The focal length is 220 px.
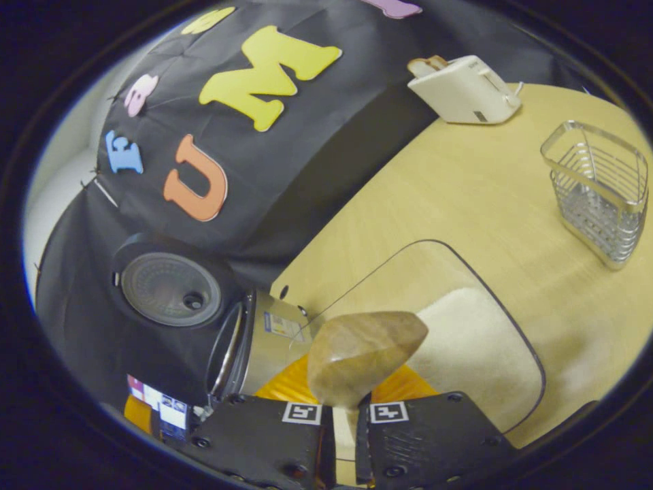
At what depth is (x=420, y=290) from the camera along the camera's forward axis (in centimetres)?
28.4

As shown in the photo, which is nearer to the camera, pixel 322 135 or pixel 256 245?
pixel 322 135

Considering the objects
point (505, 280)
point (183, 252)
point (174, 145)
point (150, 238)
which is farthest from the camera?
point (174, 145)

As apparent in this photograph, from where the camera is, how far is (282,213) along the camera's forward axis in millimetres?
739

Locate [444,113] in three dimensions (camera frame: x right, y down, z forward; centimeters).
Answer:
(26.1, -35.6, 38.1)

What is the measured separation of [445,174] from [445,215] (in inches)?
5.06

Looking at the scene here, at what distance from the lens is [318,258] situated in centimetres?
64.7

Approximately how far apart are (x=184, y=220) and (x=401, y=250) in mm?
835

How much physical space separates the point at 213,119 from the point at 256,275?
748mm

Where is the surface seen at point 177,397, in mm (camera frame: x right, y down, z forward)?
(-439, 466, 369)

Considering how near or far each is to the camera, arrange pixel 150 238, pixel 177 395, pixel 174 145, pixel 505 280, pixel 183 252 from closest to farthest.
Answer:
pixel 505 280
pixel 150 238
pixel 183 252
pixel 177 395
pixel 174 145

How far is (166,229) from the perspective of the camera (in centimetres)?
82.0

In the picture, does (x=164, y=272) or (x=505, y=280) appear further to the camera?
(x=164, y=272)

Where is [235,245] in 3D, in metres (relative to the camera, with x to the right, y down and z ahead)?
(-0.363, -0.006, 0.841)

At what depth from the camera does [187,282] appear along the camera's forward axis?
35.6 cm

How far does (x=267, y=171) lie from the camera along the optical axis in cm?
63.6

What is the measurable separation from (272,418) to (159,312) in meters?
0.455

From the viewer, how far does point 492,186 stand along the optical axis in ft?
0.896

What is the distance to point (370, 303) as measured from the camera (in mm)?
353

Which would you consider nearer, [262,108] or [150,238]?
[150,238]

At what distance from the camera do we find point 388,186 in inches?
21.64

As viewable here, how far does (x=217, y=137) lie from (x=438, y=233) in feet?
2.236

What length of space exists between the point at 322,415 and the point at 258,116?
0.699m
